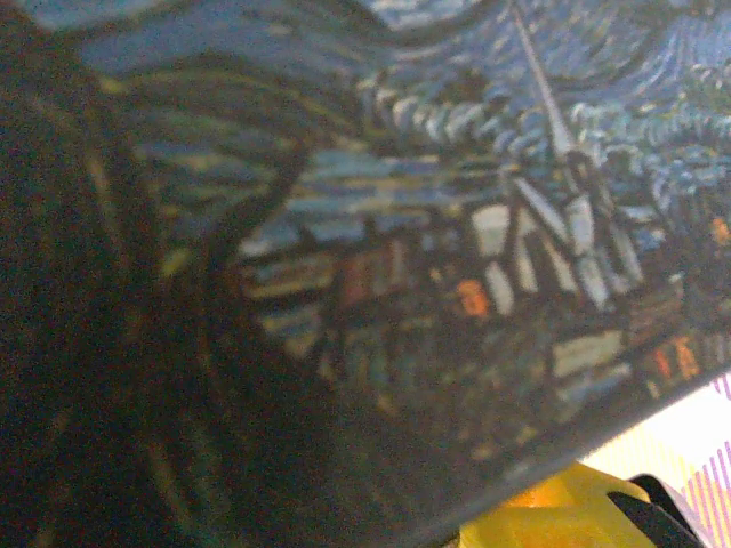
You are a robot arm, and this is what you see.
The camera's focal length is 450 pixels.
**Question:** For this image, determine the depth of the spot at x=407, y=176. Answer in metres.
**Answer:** 0.065 metres from the camera.

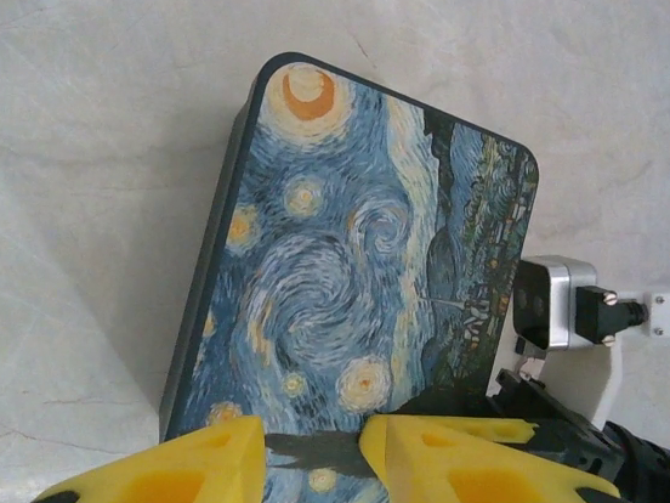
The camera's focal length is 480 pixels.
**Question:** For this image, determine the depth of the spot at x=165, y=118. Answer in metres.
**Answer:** 0.221 metres from the camera.

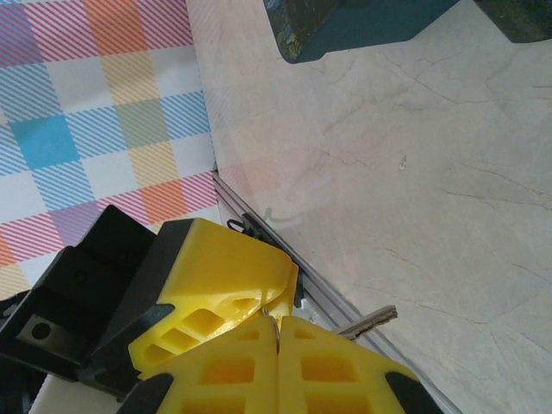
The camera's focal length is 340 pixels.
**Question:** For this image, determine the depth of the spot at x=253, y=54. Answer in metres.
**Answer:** 0.386 metres from the camera.

